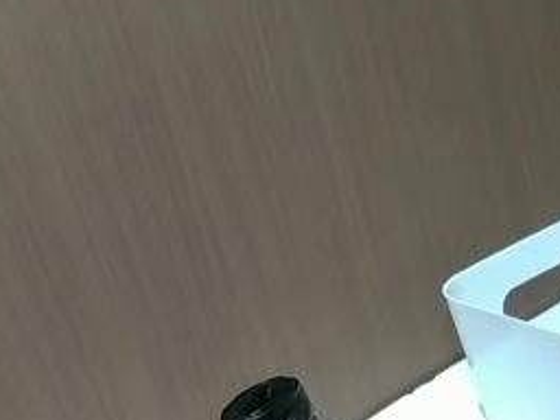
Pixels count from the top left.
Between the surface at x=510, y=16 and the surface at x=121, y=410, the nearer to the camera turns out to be the surface at x=121, y=410.
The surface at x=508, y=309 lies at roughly 0.748 meters from the camera.
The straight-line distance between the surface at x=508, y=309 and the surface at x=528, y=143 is 0.139 meters.
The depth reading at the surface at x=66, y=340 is 0.545 meters.
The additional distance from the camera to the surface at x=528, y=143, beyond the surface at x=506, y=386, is 0.178 meters.
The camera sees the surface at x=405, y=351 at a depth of 0.705 meters.
